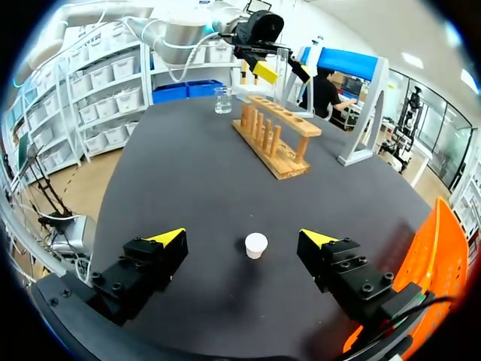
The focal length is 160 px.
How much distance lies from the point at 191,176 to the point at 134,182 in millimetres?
109

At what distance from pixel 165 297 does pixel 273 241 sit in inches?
5.40

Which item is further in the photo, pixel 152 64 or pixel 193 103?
pixel 152 64

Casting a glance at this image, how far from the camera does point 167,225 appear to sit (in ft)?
0.580

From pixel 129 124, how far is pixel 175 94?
0.730 meters

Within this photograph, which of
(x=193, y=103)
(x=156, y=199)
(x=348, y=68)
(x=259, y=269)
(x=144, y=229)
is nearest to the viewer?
(x=259, y=269)

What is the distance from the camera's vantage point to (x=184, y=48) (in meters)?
0.274

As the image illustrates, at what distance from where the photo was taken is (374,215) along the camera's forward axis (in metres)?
0.194

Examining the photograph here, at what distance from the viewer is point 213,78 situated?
2064 millimetres

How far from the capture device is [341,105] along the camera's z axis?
1.464 metres

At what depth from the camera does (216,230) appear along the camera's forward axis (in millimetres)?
179

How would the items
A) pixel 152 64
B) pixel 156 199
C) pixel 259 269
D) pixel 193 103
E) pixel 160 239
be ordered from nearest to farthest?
pixel 160 239
pixel 259 269
pixel 156 199
pixel 193 103
pixel 152 64

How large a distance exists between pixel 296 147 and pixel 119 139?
7.176 ft

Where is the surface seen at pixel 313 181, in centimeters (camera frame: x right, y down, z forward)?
(12.1, 1.0, 25.6)

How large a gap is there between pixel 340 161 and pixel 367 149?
0.488ft

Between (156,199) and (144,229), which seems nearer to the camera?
(144,229)

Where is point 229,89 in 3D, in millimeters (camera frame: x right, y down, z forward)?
(-47, -290, 480)

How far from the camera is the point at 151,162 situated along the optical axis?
276mm

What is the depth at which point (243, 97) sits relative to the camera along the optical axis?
0.642 m

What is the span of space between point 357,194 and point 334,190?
2.17 inches

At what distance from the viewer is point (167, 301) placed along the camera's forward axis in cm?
10.6

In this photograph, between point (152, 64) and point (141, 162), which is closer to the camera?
point (141, 162)

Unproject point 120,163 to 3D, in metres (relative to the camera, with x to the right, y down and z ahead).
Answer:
(-0.269, -0.027, 0.270)
